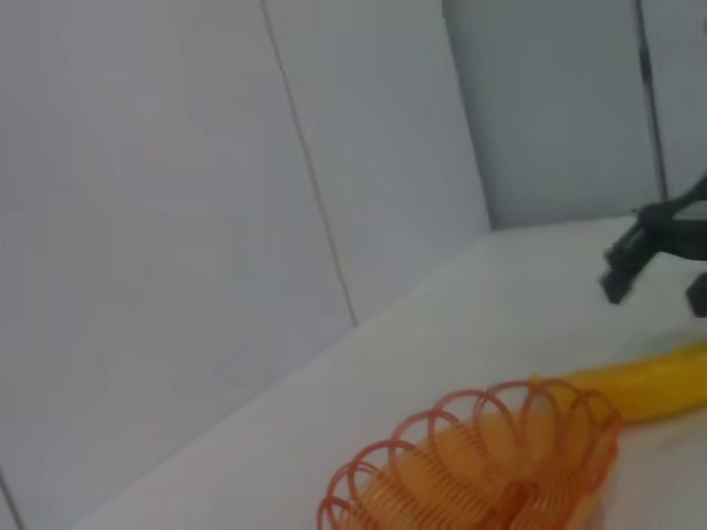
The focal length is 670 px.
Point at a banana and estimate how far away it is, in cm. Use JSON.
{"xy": [652, 381], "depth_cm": 42.7}
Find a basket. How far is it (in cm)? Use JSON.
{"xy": [486, 465], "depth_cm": 39.0}
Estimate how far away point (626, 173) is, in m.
0.905
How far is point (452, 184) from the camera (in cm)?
96.0
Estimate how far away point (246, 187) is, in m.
0.660
